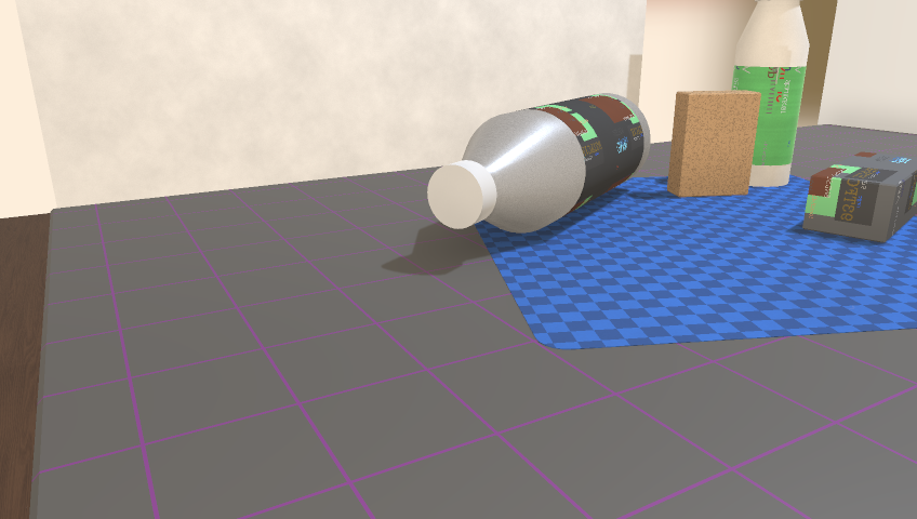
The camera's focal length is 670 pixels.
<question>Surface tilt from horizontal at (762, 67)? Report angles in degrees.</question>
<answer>89</answer>
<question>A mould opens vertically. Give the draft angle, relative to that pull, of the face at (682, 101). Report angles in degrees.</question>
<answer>0</answer>
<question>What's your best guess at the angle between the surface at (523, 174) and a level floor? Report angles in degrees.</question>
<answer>73</answer>
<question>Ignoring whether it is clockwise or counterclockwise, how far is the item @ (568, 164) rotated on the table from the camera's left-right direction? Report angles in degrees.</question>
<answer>59</answer>
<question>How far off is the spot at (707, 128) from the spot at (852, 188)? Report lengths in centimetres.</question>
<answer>10</answer>
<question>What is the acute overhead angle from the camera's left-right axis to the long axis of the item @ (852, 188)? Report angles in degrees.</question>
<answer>47</answer>
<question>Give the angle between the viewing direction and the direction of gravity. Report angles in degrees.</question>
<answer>71</answer>
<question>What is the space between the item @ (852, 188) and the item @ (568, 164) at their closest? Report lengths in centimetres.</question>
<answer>10</answer>
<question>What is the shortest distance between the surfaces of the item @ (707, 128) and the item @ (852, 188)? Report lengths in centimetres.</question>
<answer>5</answer>
